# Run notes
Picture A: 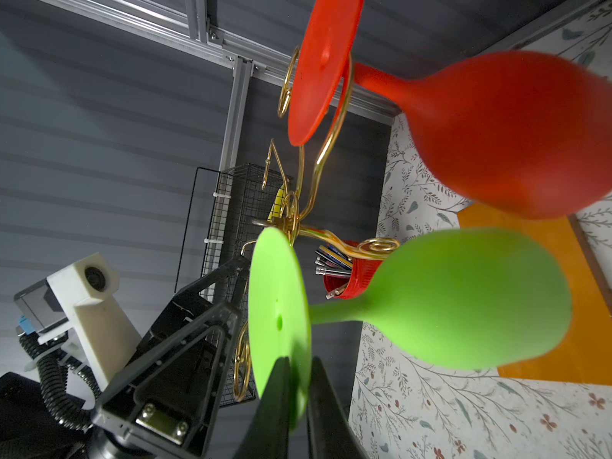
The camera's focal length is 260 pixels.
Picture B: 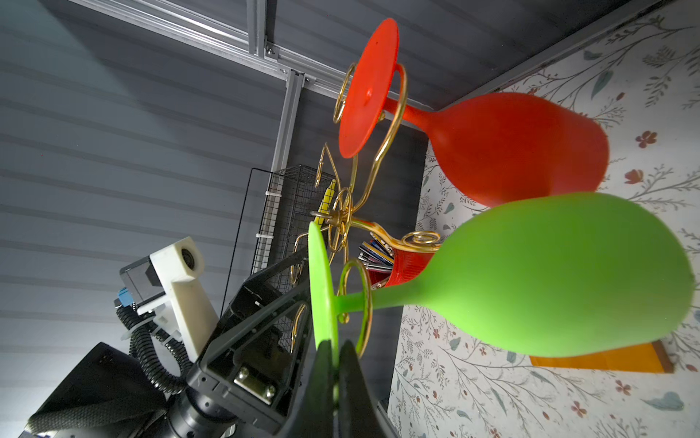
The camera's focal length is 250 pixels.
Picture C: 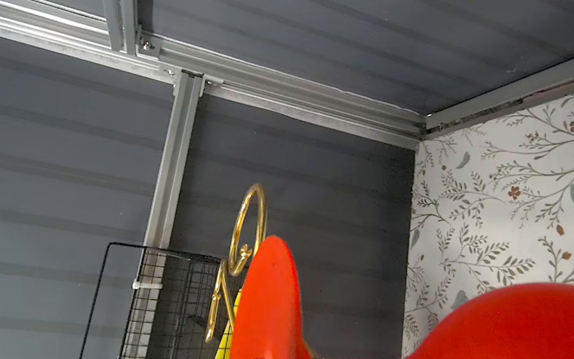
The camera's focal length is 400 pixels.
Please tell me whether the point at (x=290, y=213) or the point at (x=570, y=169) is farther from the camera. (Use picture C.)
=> point at (x=290, y=213)
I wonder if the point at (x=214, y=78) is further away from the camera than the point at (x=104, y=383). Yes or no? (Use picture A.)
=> yes
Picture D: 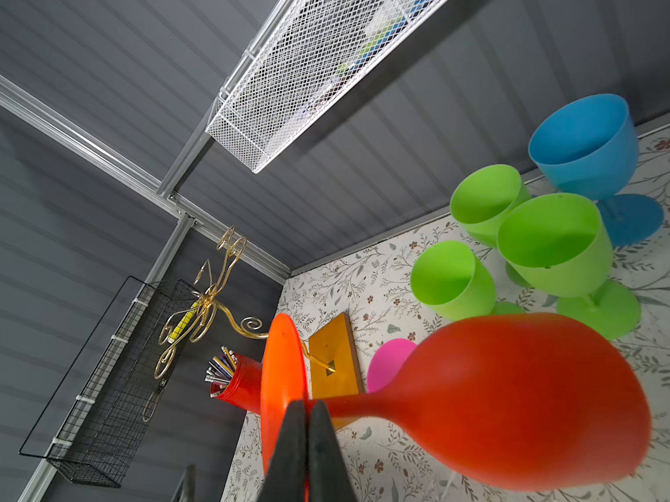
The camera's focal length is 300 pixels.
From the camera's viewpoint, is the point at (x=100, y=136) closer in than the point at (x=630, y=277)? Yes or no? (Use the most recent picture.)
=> no
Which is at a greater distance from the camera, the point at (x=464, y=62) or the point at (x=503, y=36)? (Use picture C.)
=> point at (x=464, y=62)
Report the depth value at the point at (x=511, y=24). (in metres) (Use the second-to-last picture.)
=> 0.395
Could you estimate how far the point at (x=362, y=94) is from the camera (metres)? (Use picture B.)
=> 0.152
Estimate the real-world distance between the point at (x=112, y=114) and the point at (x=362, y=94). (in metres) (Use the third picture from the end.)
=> 0.572
